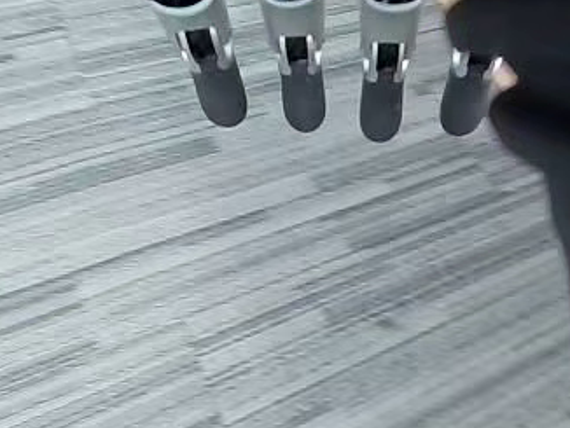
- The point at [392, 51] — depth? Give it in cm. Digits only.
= 18.7
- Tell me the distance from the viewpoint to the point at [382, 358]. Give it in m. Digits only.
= 0.681
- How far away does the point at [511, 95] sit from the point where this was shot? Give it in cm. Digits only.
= 6.9
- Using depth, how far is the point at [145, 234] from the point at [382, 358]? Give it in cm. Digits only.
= 34.8
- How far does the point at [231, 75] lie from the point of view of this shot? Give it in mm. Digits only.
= 165
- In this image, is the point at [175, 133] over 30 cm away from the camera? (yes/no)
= yes
